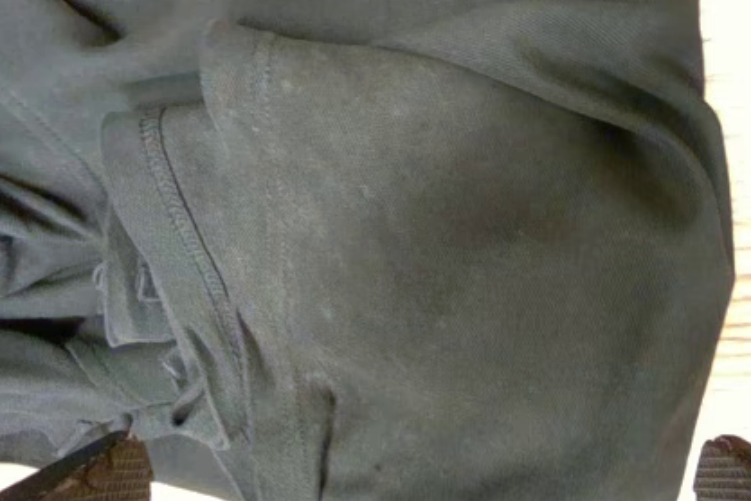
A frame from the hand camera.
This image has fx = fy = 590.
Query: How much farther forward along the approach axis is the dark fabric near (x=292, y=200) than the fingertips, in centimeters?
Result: 10.1 centimeters or so.
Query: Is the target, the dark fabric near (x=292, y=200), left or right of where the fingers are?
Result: Going by the photo, left.
